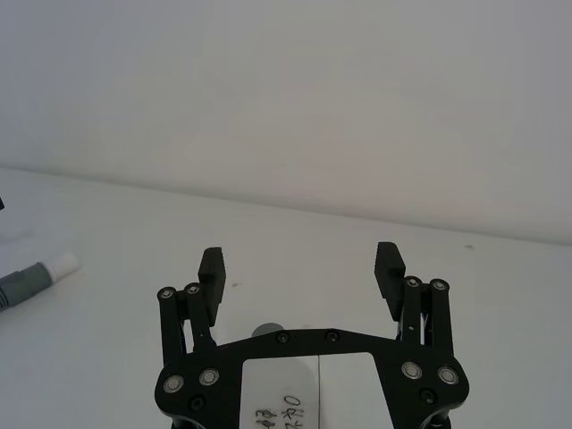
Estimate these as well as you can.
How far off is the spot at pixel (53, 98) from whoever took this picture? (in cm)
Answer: 51.8 cm
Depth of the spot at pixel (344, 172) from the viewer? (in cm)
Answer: 47.3 cm
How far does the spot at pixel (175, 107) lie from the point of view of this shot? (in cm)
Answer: 49.4 cm
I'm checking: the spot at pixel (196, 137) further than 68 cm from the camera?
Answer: nope
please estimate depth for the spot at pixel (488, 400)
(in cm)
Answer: 25.8 cm
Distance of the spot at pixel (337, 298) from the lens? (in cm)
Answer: 35.2 cm
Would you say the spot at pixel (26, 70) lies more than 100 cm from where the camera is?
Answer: nope
